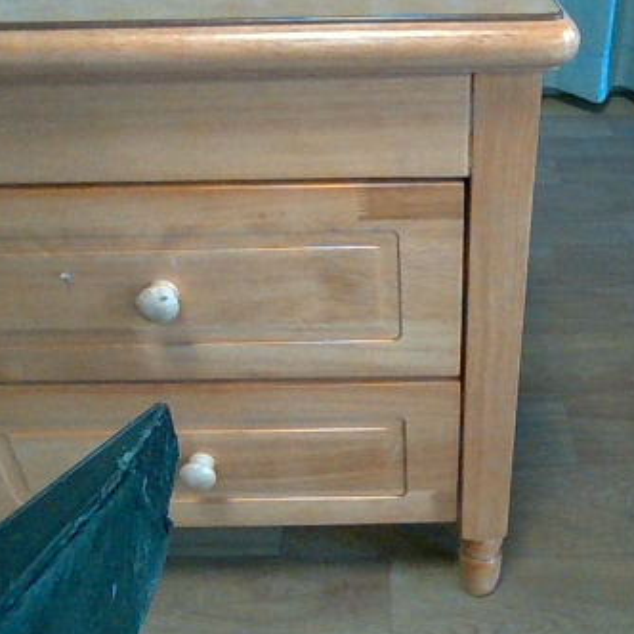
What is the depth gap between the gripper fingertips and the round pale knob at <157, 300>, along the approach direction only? approx. 304 millimetres
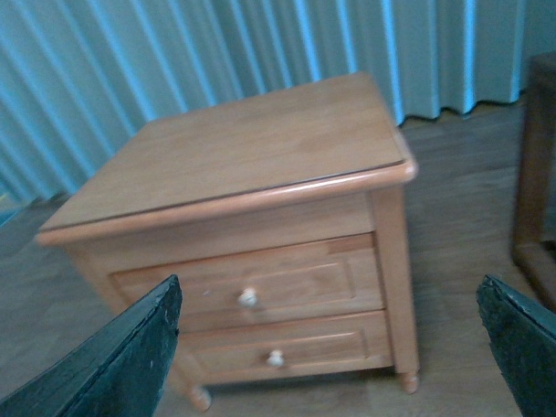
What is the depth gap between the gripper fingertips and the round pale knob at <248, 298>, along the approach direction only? approx. 299 millimetres
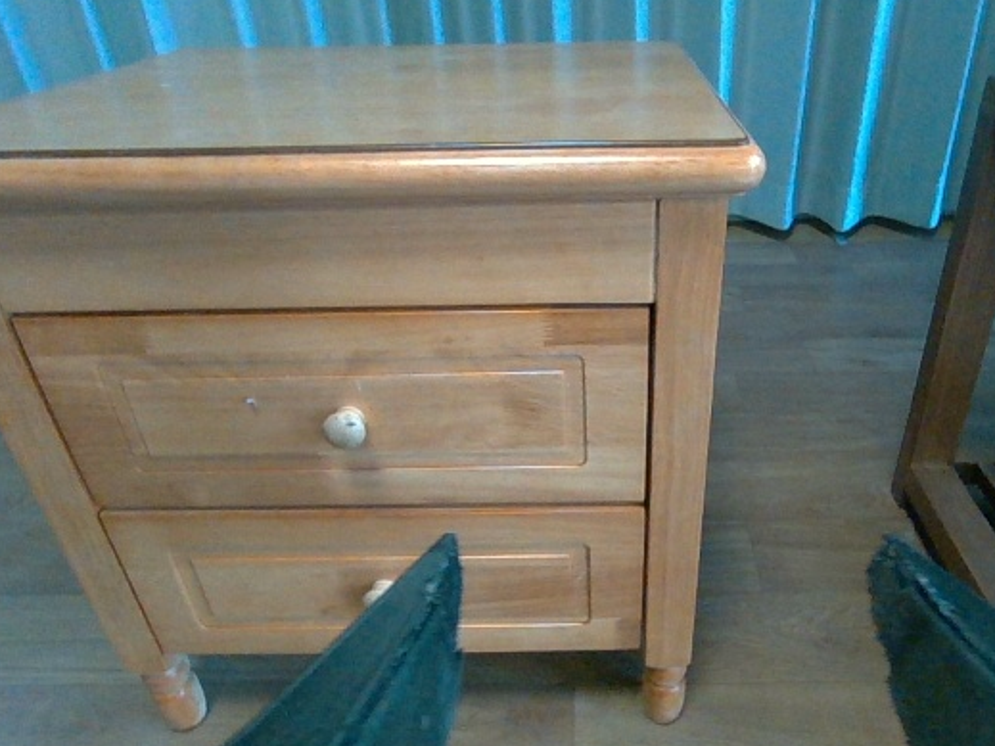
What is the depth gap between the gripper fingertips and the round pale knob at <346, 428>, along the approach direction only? approx. 306 millimetres
